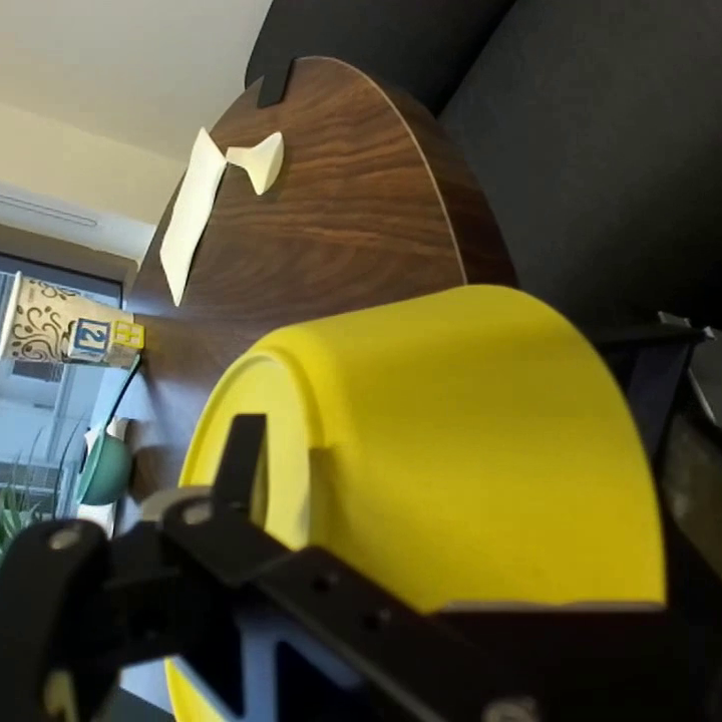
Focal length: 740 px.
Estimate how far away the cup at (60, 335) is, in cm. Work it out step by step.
Actual size ≈ 7.2 cm
Endpoints: (52, 362), (75, 292)
Size in pixels = √((75 - 52)² + (362 - 292)²) = 74 px
Depth = focal length · actual size / size in pixels = 740 · 7.2 / 74 = 72.0 cm
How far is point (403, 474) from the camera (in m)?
0.16
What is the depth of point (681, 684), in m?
0.08
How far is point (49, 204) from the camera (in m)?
1.69
